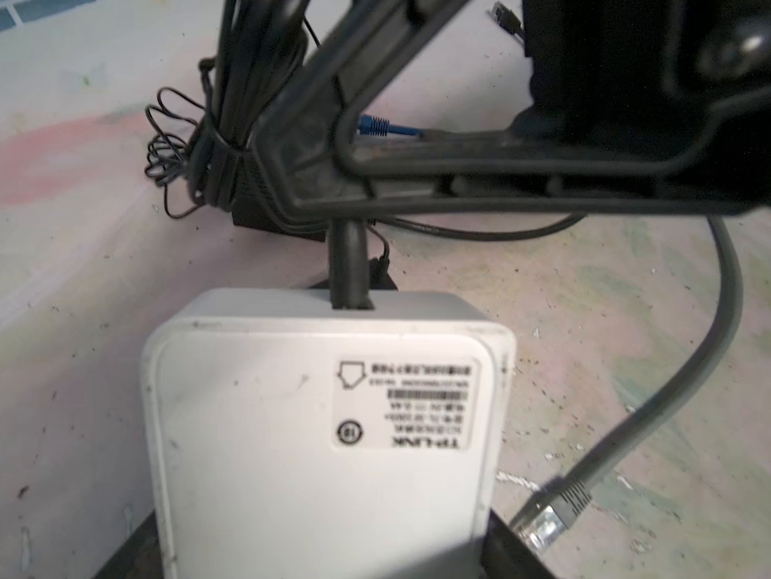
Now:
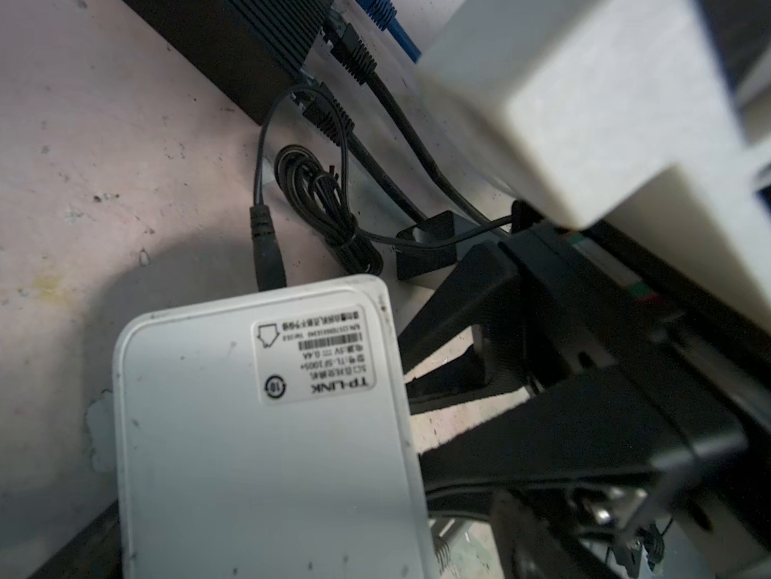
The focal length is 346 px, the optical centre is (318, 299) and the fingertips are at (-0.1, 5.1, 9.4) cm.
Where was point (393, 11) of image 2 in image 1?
[387, 123]
